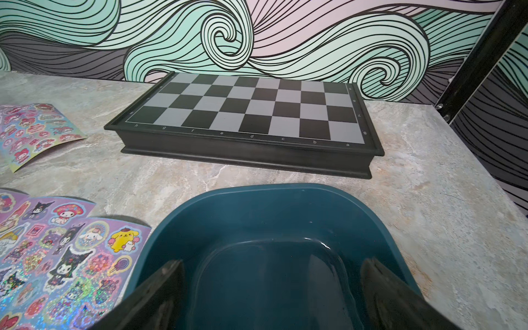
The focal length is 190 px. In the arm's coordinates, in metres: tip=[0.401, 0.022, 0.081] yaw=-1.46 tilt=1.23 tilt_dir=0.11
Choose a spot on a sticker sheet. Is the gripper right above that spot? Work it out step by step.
Sticker sheet: at (68, 256)
Going straight down, the gripper lands at: (269, 298)
Gap right in the picture ≈ -0.187 m
Gap up in the picture ≈ 0.032 m
Picture right, in the arm's axes = (cos(yaw), sin(yaw)) = (cos(-1.46), sin(-1.46)) = (0.111, -0.994)
Picture up, in the arm's axes = (-sin(yaw), cos(yaw)) = (0.994, 0.111)
Move = gap right × picture right + gap up × picture up = -0.187 × (0.111, -0.994) + 0.032 × (0.994, 0.111) = (0.011, 0.189) m
Target = tip + move = (0.401, 0.022) + (0.011, 0.189) = (0.412, 0.211) m
Length of the move = √(0.011² + 0.189²) = 0.189 m
Lined up (within 0.02 m)? 0.189 ≥ 0.02, so no
